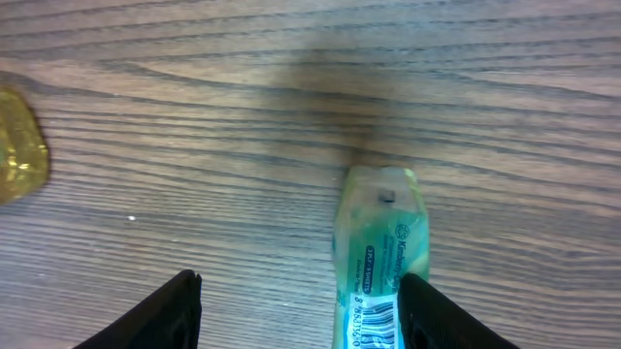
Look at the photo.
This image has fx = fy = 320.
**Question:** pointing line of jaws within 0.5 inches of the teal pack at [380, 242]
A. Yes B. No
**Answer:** B

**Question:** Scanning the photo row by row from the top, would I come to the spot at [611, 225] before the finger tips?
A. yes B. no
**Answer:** A

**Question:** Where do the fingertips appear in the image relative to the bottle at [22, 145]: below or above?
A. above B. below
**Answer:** B

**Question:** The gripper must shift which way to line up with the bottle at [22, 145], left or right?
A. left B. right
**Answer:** A

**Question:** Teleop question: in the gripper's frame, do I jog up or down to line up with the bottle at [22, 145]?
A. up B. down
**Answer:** A

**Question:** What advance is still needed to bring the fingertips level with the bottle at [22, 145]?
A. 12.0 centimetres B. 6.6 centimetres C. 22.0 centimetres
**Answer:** B

